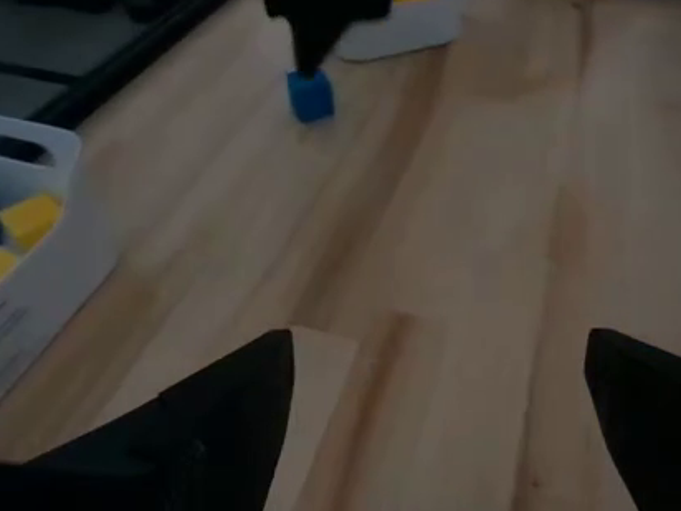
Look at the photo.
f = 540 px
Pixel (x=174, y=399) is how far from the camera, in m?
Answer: Approx. 0.077 m.
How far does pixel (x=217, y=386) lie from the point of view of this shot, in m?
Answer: Approx. 0.081 m.
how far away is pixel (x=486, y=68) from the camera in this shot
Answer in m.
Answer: Approx. 0.481 m.
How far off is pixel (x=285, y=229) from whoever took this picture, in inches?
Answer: Approx. 14.2 in.
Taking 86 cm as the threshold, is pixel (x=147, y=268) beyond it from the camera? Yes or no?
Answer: No.
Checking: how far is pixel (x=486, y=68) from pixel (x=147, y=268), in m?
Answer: Approx. 0.338 m.
